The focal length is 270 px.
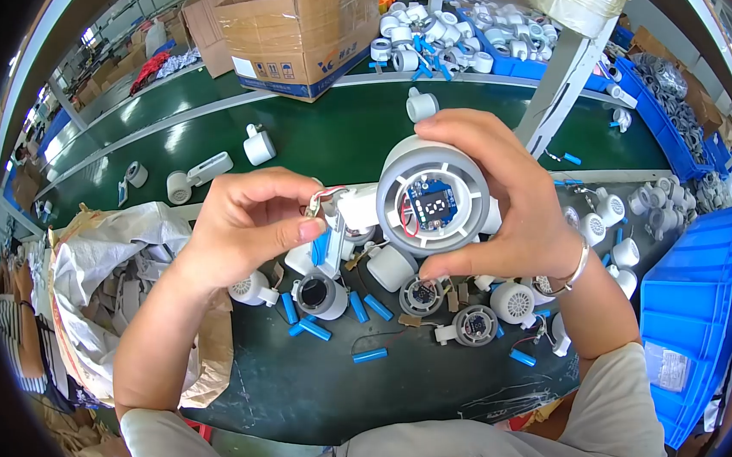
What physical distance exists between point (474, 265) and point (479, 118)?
0.08 meters

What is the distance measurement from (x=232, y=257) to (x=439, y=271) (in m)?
0.12

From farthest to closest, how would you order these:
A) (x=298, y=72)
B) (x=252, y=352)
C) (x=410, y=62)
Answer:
(x=410, y=62) → (x=298, y=72) → (x=252, y=352)

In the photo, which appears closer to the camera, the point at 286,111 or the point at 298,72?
the point at 298,72

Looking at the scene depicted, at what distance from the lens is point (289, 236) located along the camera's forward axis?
15.8cm

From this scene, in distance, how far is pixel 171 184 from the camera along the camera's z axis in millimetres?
459

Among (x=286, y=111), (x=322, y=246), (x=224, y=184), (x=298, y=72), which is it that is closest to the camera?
(x=224, y=184)

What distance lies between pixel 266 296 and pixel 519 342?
0.40 m

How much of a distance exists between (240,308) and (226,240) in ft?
1.04

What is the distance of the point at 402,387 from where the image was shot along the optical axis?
34.0cm

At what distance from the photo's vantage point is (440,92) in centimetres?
64.1

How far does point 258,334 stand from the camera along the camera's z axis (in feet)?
1.25

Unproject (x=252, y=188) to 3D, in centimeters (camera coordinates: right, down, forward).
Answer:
(-7.1, -2.4, 15.2)

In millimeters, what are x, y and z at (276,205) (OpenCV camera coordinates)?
(-69, -17, 196)

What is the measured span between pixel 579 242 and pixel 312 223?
0.18m

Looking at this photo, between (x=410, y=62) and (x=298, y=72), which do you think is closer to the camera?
(x=298, y=72)

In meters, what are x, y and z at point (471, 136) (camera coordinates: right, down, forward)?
(0.052, -0.046, 0.118)

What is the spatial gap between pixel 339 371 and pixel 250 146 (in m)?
0.44

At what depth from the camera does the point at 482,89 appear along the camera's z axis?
669mm

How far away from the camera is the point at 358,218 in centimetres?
16.4

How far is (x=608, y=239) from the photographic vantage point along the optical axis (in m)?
0.42

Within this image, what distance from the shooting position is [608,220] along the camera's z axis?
14.44 inches
